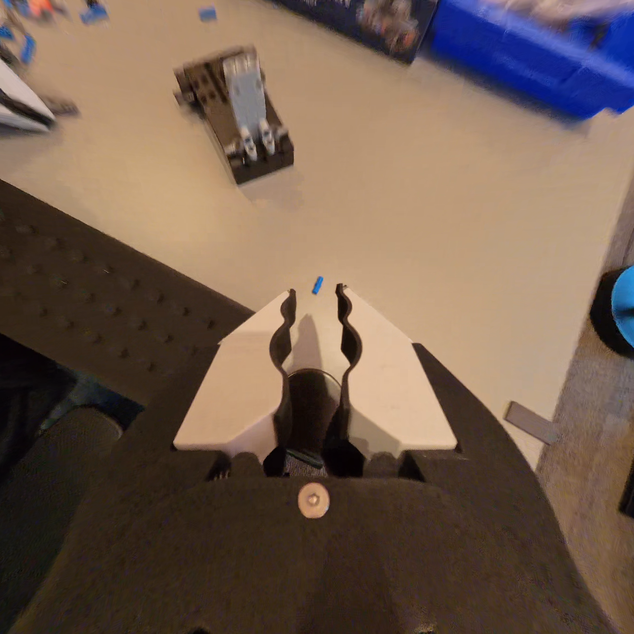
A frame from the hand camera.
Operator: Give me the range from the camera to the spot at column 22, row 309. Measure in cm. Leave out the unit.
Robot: 19.1
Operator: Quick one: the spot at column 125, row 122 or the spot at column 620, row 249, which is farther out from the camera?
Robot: spot at column 620, row 249
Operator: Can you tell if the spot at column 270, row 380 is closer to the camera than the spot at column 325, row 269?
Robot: yes
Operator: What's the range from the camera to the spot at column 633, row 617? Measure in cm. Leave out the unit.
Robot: 92.8
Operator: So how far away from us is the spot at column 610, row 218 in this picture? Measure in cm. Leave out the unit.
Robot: 27.3
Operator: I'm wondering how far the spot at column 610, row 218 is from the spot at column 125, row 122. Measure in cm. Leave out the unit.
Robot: 48.1
